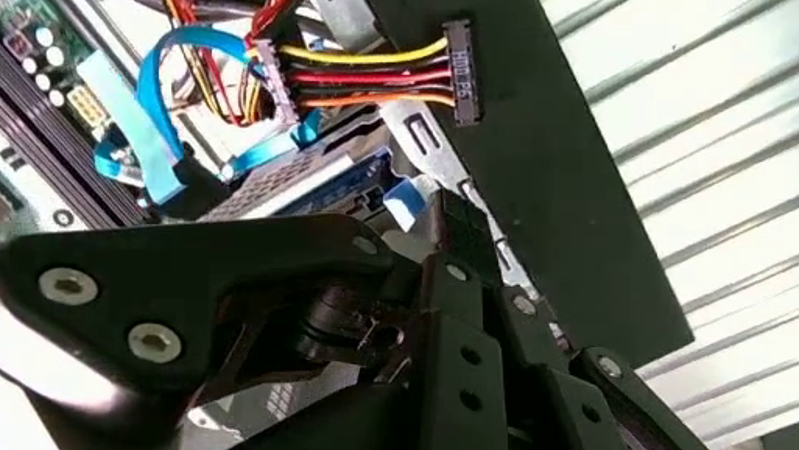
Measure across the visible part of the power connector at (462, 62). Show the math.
Physical span ~ 2.4 cm
Opposite edges: (457, 18), (469, 123)
Span in the image = sqrt((469 - 457)**2 + (123 - 18)**2) = 106 px
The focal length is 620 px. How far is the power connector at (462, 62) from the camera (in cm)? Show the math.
Distance from the camera = focal length * physical span / span in the image = 620 * 2.4 / 106 = 14.0 cm
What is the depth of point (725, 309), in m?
0.401
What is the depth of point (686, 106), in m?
0.338
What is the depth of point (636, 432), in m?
0.111
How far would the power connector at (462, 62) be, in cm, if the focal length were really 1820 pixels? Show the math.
Distance from the camera = focal length * physical span / span in the image = 1820 * 2.4 / 106 = 41.2 cm
